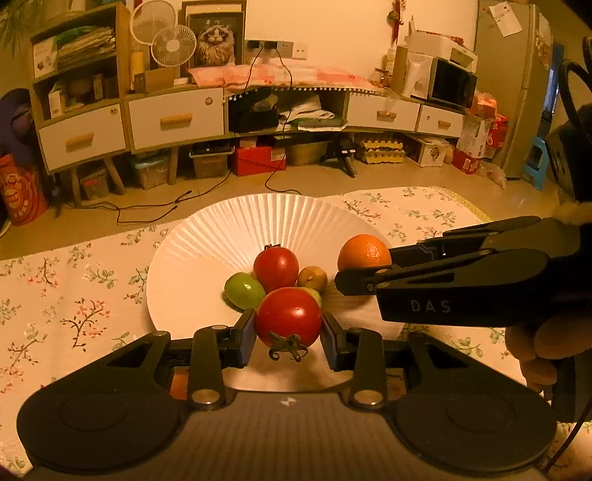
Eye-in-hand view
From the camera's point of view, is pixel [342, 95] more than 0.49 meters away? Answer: yes
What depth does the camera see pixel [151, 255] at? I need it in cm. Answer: 27 centimeters
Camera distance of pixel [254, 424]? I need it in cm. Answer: 5 centimeters
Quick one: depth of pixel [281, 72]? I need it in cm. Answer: 95 centimeters
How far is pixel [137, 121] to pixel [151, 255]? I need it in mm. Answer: 839 millimeters
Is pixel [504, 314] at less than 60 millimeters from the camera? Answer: no
